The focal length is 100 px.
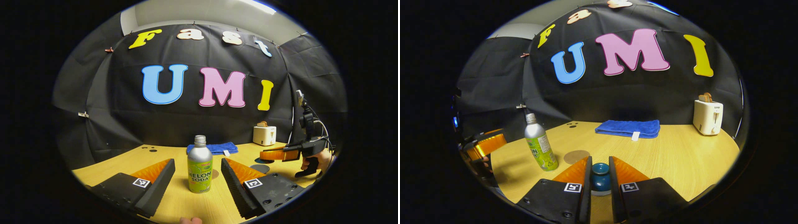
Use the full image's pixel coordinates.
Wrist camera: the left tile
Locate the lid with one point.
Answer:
(262, 160)

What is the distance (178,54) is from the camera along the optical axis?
0.62 meters

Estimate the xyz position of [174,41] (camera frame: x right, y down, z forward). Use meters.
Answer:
(-0.210, -0.710, 0.619)

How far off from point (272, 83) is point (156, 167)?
1049mm

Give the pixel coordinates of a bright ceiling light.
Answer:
(258,5)

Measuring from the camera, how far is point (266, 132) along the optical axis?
1.947 ft

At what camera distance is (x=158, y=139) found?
63.7cm

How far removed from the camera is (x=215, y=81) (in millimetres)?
648

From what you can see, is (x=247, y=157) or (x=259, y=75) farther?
(x=259, y=75)

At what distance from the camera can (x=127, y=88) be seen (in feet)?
1.89

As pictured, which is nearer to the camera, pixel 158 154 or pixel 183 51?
pixel 158 154

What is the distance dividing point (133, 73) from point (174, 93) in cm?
40.5

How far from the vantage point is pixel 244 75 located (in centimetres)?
67.0

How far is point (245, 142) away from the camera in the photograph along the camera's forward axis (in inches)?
28.94

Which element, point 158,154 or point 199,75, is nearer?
point 158,154

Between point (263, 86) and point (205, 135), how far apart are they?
2.212 feet

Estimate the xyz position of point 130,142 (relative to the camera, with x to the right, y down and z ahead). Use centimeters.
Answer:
(-50.7, 23.9, 58.0)

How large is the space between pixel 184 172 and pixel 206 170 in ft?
0.60

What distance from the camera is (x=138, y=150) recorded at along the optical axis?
492 mm
